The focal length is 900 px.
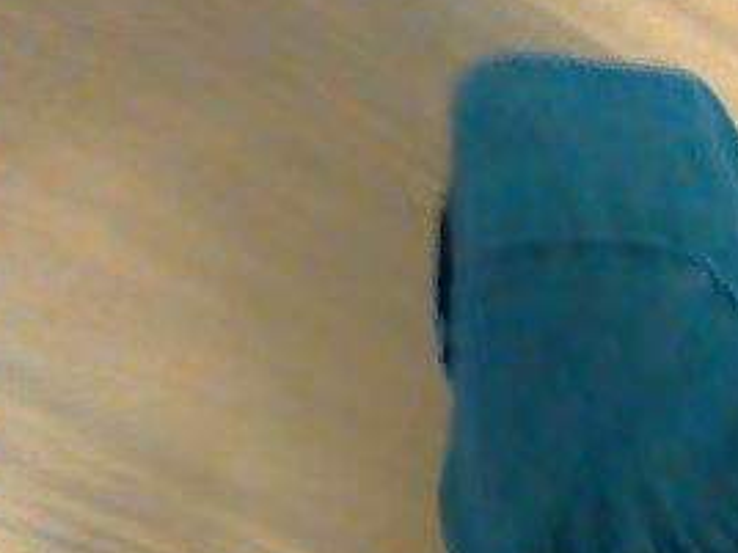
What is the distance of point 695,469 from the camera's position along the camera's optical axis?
0.32m

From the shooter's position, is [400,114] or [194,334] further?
[400,114]

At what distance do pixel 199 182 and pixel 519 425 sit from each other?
0.15m

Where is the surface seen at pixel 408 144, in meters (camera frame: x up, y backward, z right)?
(0.052, -0.358, 0.017)

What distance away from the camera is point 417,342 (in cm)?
33.0

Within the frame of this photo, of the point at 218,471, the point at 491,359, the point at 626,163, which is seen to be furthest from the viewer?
the point at 626,163

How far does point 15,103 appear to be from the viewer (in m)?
0.36

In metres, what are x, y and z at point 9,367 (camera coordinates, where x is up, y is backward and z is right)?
(-0.032, -0.324, -0.122)

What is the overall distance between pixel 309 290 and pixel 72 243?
8.7 cm

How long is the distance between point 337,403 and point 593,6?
0.20 m

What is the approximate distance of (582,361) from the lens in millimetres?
337

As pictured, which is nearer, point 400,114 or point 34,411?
point 34,411

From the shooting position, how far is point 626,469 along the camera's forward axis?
32.0cm

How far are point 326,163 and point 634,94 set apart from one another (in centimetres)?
13.4

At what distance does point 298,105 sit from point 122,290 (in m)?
0.10

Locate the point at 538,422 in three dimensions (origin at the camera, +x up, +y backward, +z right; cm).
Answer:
(-5.5, -32.7, 6.4)

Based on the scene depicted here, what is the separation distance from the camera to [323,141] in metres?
0.36

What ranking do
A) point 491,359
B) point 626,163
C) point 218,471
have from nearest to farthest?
point 218,471 < point 491,359 < point 626,163

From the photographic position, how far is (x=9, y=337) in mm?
327

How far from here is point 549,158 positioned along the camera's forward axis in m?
0.37

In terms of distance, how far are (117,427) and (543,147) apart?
19.7cm

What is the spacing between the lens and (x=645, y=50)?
37.6 cm
